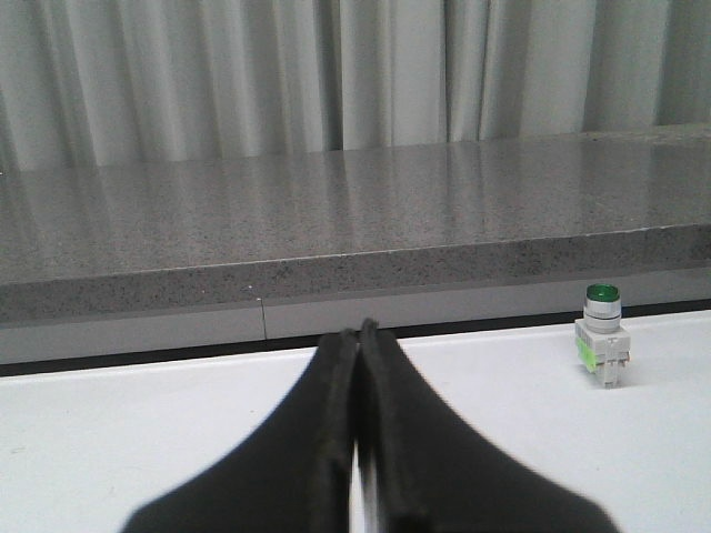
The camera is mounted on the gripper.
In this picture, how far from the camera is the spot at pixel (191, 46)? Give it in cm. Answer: 107.2 cm
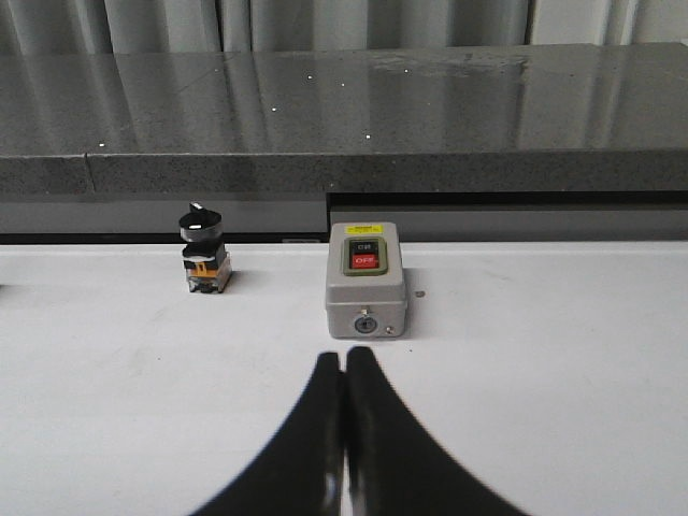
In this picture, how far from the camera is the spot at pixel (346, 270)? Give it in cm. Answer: 38.9 cm
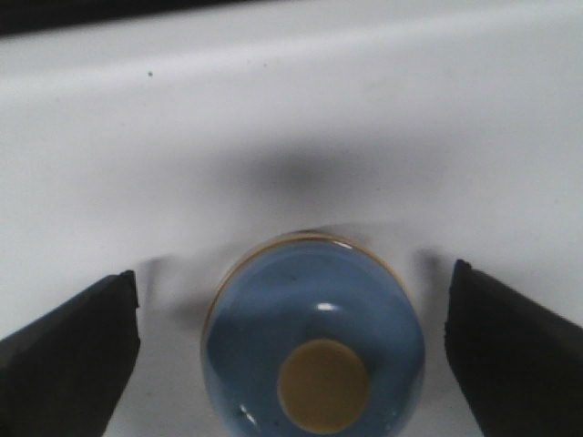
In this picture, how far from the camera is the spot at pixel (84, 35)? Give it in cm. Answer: 14.9 cm
